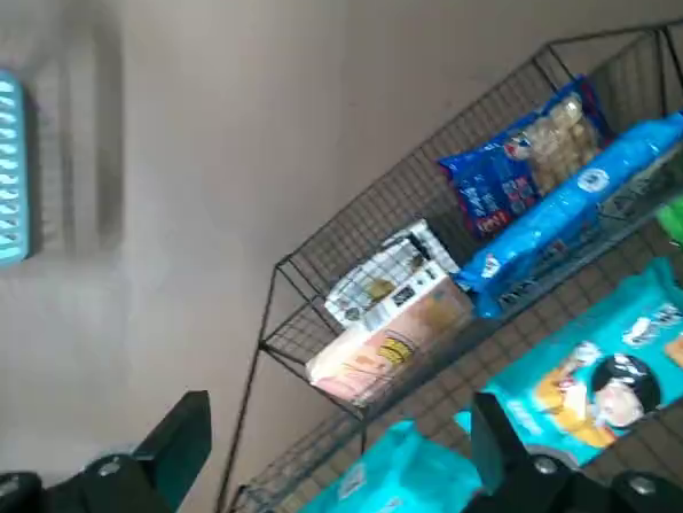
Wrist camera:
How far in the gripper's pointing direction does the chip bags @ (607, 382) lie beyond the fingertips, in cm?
Close to 3.8 cm.
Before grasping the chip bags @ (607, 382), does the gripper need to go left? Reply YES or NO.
NO
